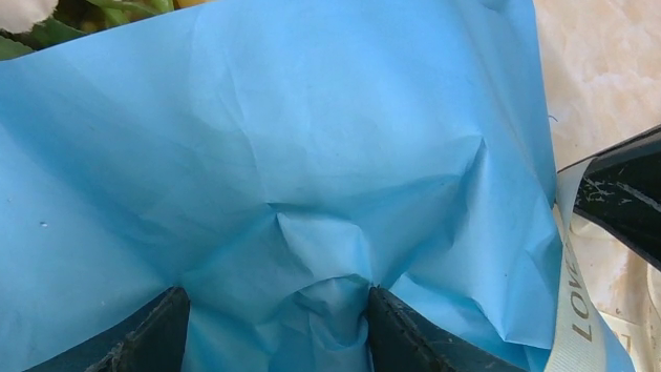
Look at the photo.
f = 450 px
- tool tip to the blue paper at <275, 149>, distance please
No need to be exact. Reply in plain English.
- Straight-line range from the fingertips to the blue paper at <275, 149>: 2 inches.
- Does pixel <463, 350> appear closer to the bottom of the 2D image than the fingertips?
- Yes.
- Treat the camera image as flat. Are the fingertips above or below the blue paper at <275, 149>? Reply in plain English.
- In the camera image, the fingertips are below the blue paper at <275, 149>.
